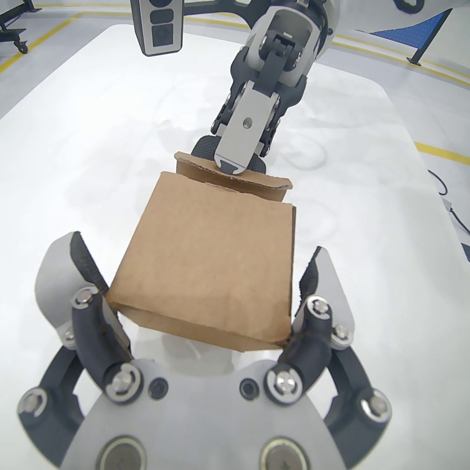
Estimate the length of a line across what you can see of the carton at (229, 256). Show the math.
Actual size ≈ 8.0 cm
Edges: (134, 233), (291, 272)
Size in pixels = √((291 − 134)² + (272 − 233)²) = 162 px
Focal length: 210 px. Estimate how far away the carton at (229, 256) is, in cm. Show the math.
Distance = focal length × actual size ÷ size in pixels = 210 × 8.0 ÷ 162 = 10.4 cm
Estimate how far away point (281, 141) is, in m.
0.284
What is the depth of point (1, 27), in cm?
175.0
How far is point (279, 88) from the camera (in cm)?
13.0
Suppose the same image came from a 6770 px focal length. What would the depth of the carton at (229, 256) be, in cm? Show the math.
Distance = focal length × actual size ÷ size in pixels = 6770 × 8.0 ÷ 162 = 334.3 cm
